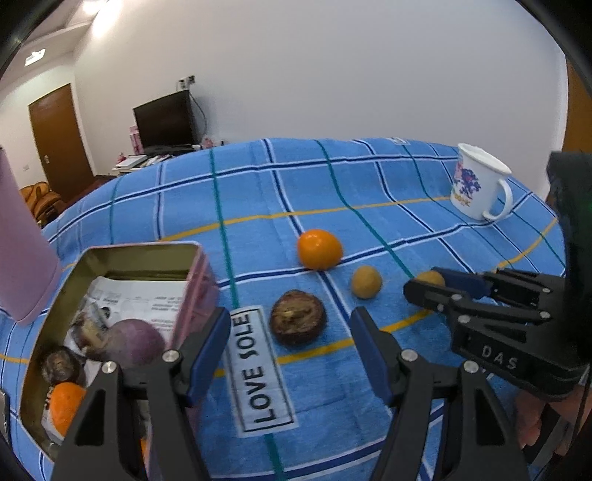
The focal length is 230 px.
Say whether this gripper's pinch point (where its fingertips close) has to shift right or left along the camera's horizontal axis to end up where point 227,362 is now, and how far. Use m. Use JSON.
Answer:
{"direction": "left", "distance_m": 0.042}

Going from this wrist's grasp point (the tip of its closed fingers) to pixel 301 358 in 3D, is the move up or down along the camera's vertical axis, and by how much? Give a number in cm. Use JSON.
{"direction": "down", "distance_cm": 3.6}

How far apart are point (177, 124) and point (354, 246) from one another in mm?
1725

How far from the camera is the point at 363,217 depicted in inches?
10.03

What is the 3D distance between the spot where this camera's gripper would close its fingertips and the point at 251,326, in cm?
4.4

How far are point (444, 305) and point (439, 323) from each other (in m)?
0.052

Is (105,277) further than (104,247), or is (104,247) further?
(105,277)

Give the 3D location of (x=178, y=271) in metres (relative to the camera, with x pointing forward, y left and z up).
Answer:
(0.189, 0.102, -0.017)

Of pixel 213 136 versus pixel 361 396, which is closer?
pixel 361 396

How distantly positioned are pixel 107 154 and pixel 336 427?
3.673m

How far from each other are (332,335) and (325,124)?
125.7 cm

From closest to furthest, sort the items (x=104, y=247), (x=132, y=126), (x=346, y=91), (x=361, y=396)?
(x=361, y=396)
(x=104, y=247)
(x=346, y=91)
(x=132, y=126)

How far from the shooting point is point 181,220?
0.241 meters

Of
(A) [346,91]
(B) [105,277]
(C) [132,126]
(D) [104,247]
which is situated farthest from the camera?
(C) [132,126]

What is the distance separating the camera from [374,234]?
232mm

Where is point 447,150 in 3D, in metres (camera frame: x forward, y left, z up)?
(0.336, -0.314, 0.205)

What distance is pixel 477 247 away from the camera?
204 millimetres

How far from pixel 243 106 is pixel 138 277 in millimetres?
1424

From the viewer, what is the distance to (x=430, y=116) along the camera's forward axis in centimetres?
82.7

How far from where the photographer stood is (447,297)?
0.115m

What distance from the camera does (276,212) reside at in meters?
0.258

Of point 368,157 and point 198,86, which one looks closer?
point 368,157

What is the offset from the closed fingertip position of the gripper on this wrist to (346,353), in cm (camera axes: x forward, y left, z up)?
(1.0, -3.9, -3.4)

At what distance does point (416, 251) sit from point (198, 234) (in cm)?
23.5

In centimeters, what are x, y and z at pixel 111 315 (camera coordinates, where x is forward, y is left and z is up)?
(15.9, 16.9, -5.9)

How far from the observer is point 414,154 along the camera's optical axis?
1.024 feet

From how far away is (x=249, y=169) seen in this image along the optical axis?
0.910 feet
